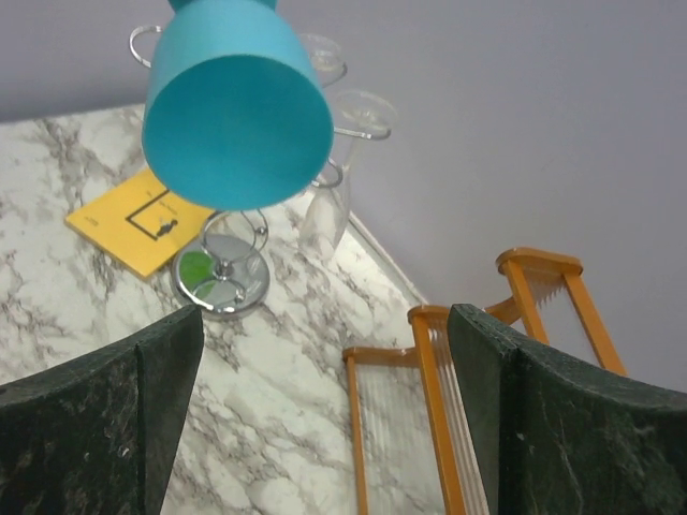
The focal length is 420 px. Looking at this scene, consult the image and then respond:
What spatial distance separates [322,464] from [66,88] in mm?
752

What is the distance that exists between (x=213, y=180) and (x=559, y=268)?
0.413m

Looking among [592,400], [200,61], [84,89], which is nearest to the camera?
[592,400]

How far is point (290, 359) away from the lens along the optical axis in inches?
24.23

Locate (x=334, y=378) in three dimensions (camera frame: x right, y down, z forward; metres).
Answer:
(-0.016, 0.175, 0.624)

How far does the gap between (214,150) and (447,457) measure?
1.301 feet

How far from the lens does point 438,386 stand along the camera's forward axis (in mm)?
489

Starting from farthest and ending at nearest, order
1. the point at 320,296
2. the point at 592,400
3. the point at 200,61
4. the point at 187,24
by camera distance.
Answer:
the point at 320,296
the point at 187,24
the point at 200,61
the point at 592,400

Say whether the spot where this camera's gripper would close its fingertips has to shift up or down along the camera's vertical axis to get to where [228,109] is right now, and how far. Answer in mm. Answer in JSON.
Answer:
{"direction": "up", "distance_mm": 81}

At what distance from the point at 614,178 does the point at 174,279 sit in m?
0.596

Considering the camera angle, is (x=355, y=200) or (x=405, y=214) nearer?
(x=405, y=214)

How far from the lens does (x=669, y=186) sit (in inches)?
18.45

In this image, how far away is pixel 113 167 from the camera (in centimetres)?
69.8

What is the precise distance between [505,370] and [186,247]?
24.07 inches

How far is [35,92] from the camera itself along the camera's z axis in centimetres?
70.3

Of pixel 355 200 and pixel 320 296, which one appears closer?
pixel 320 296

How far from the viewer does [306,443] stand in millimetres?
555

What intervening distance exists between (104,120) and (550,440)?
869mm

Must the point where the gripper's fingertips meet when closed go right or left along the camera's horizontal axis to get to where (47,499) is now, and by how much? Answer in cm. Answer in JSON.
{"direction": "left", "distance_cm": 4.3}

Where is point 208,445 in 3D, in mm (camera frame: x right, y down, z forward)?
(-167, 227, 512)

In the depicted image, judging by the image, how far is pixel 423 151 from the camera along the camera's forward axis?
683mm

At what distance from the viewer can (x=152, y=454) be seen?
108mm

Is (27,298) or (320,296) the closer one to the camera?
(27,298)

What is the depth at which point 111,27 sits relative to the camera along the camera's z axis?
2.317 feet

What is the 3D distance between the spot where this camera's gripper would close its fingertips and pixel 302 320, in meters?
0.522

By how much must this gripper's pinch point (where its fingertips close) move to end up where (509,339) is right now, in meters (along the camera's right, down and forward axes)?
(0.048, 0.002, -0.044)

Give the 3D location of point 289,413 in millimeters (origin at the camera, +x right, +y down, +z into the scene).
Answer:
(-76, 208, 570)
